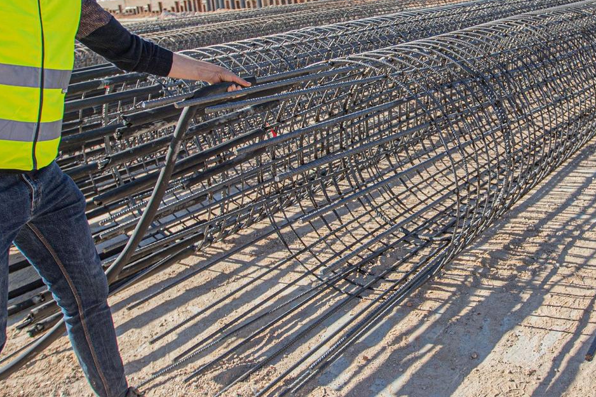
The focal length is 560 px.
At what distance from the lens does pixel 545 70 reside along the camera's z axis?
4.55 m

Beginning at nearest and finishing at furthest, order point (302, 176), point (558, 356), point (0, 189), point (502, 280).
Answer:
point (0, 189)
point (558, 356)
point (502, 280)
point (302, 176)

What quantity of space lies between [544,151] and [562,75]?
904 millimetres

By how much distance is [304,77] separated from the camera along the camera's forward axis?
2928 millimetres

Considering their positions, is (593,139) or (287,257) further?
(593,139)

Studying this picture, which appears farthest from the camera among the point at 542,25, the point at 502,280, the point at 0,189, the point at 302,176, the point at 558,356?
the point at 542,25

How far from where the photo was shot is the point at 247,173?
3.64m

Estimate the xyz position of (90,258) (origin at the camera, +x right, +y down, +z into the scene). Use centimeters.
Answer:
(-75, 22, 236)

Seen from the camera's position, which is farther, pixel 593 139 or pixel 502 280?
pixel 593 139

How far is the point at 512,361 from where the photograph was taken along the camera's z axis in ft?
8.49

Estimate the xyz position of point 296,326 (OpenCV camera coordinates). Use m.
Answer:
(0.02, 0.68, 3.14)

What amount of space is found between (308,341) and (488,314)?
98 cm

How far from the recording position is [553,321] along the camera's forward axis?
111 inches

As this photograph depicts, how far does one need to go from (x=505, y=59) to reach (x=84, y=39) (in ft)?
10.0

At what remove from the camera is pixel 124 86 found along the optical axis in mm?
5262

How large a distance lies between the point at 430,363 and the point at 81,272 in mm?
1565

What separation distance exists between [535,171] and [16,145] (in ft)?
11.4

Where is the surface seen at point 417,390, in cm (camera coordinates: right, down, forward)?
(55, 87, 255)

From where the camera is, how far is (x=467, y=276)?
3381 mm

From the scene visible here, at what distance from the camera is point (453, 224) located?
367 centimetres

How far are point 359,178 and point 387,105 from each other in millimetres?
847

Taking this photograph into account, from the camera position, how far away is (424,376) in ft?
8.62
